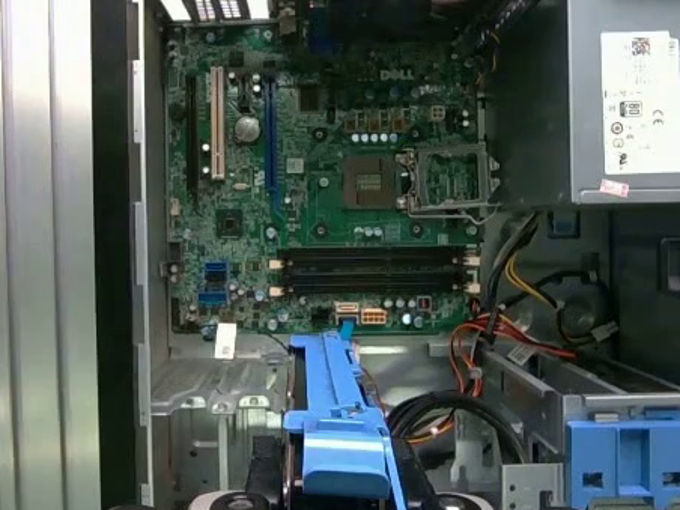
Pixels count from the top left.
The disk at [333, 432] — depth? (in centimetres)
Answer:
13.6cm.
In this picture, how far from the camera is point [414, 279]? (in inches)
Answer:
18.4in.
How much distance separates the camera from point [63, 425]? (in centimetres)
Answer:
47.9cm.
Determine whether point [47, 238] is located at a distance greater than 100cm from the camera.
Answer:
No.
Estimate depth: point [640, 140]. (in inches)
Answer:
13.2in.
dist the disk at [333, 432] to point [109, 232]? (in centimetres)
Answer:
21.3cm.
